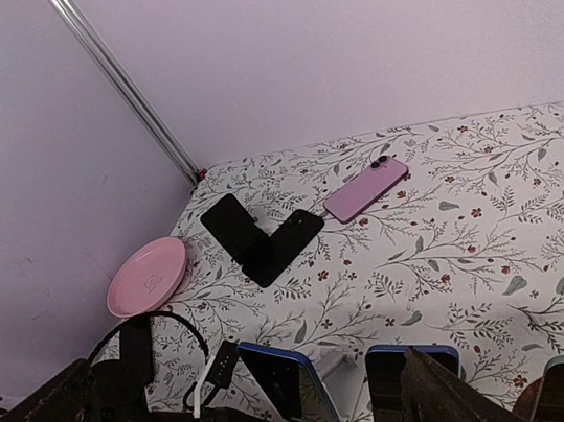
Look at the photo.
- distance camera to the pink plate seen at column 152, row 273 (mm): 698
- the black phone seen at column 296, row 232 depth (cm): 57.4
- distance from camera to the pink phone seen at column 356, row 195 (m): 0.558
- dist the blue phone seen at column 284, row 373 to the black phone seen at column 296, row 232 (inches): 12.5
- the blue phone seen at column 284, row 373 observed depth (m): 0.273
